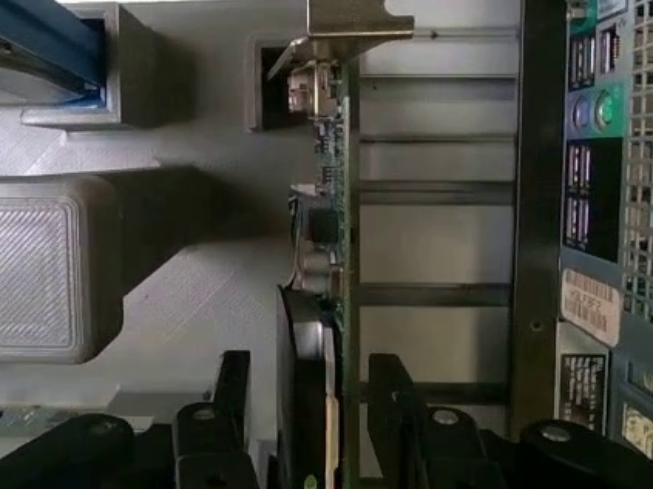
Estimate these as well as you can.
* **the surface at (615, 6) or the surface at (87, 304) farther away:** the surface at (615, 6)
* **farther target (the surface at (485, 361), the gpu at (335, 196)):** the surface at (485, 361)
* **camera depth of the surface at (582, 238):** 8 in
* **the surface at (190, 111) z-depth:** 9 in
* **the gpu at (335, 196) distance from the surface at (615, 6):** 4 in
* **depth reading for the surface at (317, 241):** 7 in
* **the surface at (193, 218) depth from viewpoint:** 9 in
